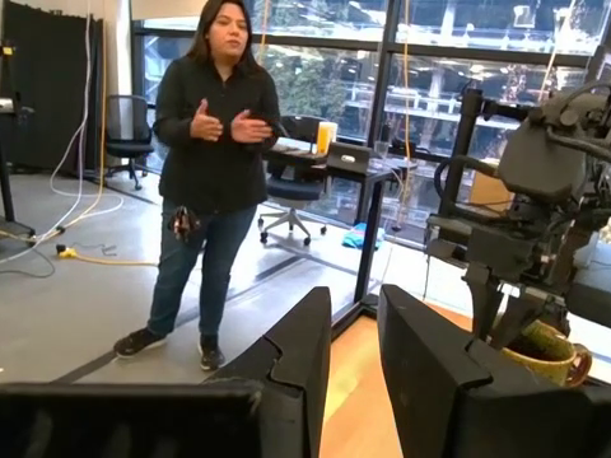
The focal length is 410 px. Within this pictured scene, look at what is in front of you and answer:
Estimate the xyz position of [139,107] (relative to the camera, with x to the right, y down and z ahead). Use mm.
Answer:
(-1827, -1338, 4594)

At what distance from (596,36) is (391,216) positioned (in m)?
1.943

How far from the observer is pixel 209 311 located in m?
1.984

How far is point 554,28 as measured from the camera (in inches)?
112.42

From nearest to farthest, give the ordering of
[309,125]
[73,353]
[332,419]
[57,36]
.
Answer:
[332,419] → [73,353] → [309,125] → [57,36]

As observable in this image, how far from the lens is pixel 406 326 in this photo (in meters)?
0.079

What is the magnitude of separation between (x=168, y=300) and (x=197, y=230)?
0.467 meters

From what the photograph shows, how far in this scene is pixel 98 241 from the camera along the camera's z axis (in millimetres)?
3278

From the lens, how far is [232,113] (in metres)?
1.556

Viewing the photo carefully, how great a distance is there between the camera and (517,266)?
347mm

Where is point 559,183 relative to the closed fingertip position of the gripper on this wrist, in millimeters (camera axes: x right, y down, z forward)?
(184, -55, 204)

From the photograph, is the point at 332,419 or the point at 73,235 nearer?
the point at 332,419

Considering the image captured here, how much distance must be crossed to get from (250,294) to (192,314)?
17.08 inches

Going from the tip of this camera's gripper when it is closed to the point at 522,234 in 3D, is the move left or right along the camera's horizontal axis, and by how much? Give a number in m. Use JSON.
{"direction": "right", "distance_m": 0.183}

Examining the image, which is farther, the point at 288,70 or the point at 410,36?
the point at 288,70

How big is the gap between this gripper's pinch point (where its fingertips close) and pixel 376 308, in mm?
918

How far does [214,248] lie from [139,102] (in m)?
3.472

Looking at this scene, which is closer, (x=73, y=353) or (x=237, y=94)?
(x=237, y=94)

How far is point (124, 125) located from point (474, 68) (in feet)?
11.671

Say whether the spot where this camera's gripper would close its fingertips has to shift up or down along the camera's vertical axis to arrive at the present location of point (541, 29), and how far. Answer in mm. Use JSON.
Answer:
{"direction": "up", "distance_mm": 1453}

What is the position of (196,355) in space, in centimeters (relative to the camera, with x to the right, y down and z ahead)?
(-55.9, 65.3, 212.8)

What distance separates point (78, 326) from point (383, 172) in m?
1.911

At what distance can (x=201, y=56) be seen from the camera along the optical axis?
4.885ft

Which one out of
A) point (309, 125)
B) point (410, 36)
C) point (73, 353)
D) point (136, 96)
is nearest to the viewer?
point (73, 353)

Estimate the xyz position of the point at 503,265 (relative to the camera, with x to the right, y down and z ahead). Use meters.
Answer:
(0.174, 0.032, 0.355)

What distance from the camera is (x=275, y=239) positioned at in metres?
3.744

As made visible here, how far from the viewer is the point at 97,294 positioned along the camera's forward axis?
2585 mm
